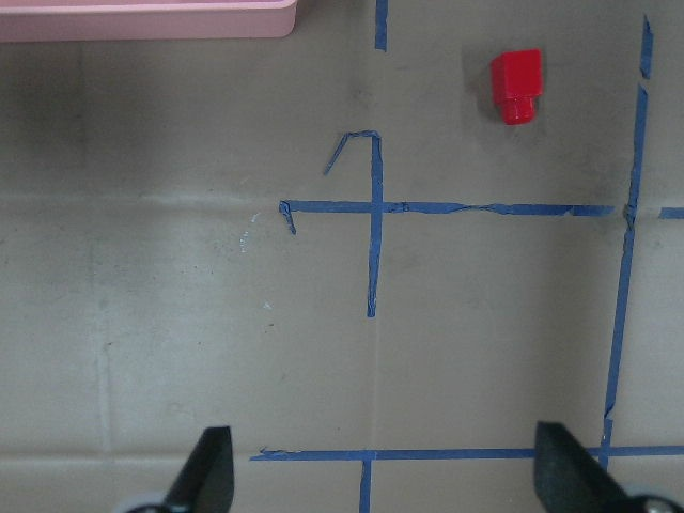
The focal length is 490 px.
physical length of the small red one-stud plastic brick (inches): 2
